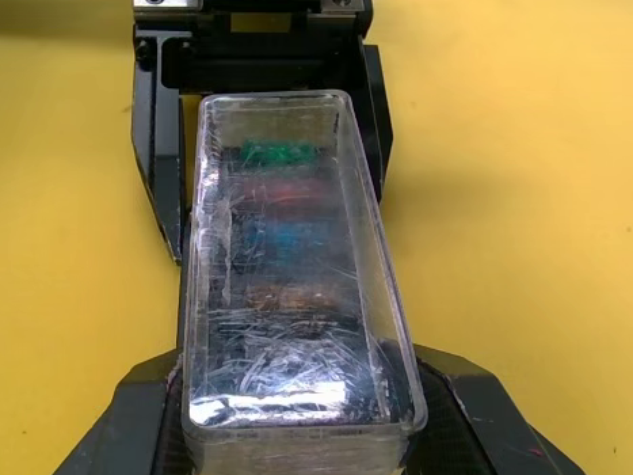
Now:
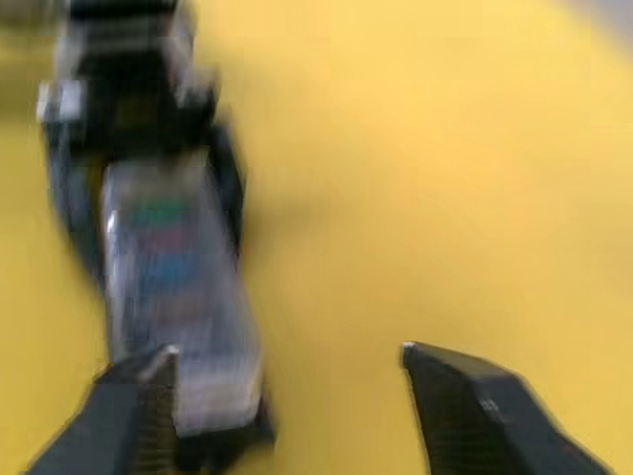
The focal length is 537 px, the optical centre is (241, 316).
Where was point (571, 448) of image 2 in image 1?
on the gripper
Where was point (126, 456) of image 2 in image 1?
on the gripper
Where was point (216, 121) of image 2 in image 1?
[364, 51]
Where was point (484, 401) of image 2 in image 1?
on the gripper
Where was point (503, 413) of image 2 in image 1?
on the gripper
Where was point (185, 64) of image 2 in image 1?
out of view
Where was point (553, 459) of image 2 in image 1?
on the gripper
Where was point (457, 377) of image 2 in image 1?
on the gripper
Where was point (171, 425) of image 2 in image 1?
on the gripper
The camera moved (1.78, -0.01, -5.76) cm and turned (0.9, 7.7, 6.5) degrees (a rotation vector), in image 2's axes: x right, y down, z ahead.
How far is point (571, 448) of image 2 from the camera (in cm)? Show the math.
Same point in image 1: it moves with the camera, so can't triangulate
Estimated depth ≈ 6.3 cm
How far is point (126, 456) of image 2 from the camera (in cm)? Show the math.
Same point in image 1: it moves with the camera, so can't triangulate
Estimated depth ≈ 6.2 cm
